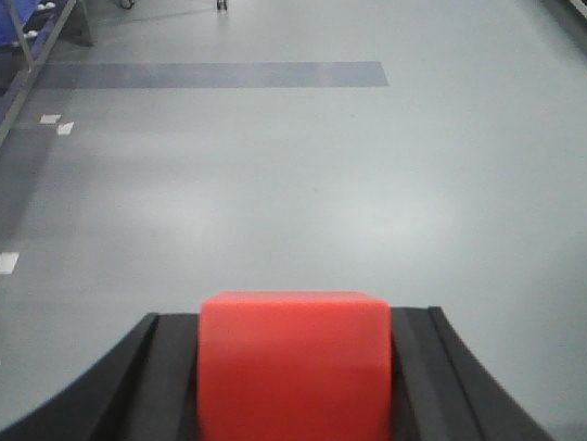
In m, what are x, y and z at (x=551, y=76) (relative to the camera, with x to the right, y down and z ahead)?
(1.023, -0.571, 2.125)

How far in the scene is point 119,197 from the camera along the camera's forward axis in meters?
1.590

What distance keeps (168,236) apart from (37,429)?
4.745 feet

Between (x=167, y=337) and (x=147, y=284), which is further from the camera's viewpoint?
(x=147, y=284)

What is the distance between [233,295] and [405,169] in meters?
1.667

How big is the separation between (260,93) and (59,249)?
3.060 feet

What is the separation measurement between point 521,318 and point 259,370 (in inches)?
54.41

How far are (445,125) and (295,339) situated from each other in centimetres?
190.8

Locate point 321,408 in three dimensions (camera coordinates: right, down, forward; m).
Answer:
(0.005, 0.032, 0.093)

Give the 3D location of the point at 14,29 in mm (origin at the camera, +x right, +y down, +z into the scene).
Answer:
(-786, -538, 1510)

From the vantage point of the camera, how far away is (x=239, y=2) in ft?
8.323

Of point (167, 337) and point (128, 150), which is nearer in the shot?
point (167, 337)

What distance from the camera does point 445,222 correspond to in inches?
61.30

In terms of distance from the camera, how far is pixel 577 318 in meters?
1.336

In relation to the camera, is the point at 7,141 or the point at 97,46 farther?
the point at 97,46

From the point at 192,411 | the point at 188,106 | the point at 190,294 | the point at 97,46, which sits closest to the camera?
the point at 192,411

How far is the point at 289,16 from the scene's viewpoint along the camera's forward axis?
8.026 feet

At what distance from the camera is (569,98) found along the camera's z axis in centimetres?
201.9

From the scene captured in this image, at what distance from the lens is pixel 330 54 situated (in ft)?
7.278

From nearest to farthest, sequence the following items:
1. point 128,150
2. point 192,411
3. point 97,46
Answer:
1. point 192,411
2. point 128,150
3. point 97,46

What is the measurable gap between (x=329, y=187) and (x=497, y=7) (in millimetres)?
1549

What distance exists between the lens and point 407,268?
1432 millimetres

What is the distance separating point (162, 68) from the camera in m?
2.098
